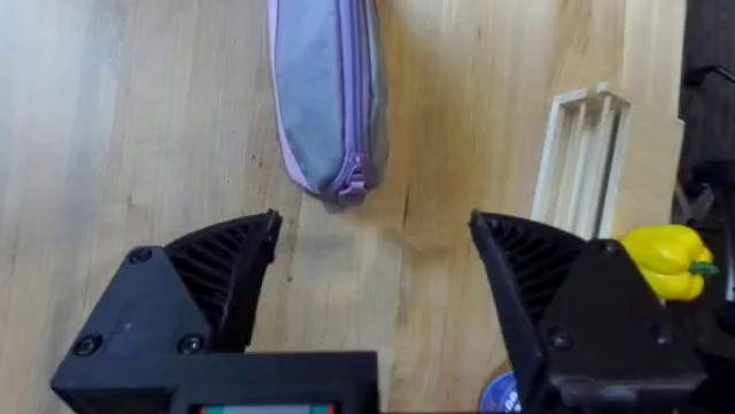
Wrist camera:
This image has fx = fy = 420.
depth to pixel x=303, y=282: 337 millimeters
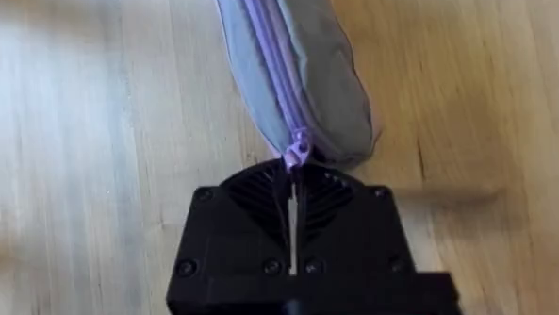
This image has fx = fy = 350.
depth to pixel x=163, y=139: 295 millimeters
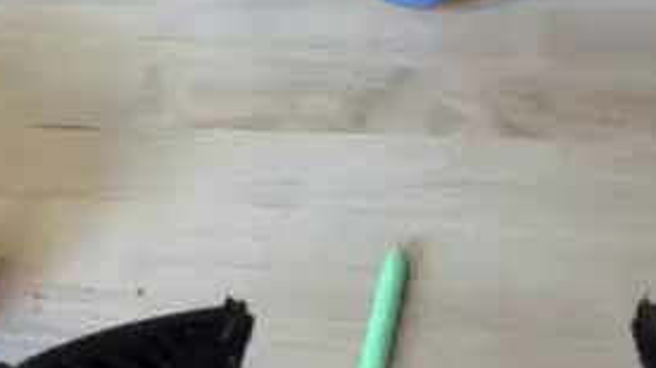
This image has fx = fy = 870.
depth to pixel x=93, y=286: 387 millimeters
